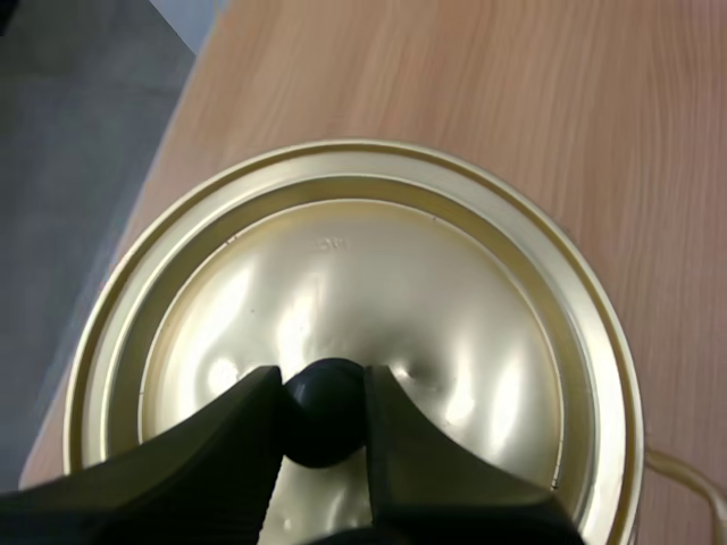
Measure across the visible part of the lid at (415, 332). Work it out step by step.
True size ≈ 17.2 cm
Edges: (105, 289), (630, 362)
Size in the image = √((630 - 105)² + (362 - 289)²) = 530 px
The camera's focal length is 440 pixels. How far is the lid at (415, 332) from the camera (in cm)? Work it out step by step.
Distance from the camera = focal length · true size / size in the image = 440 · 17.2 / 530 = 14.3 cm
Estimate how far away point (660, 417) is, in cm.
22.3
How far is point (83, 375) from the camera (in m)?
0.149
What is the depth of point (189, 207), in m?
0.159
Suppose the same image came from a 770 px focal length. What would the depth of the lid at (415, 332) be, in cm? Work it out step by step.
Distance from the camera = focal length · true size / size in the image = 770 · 17.2 / 530 = 25.0 cm
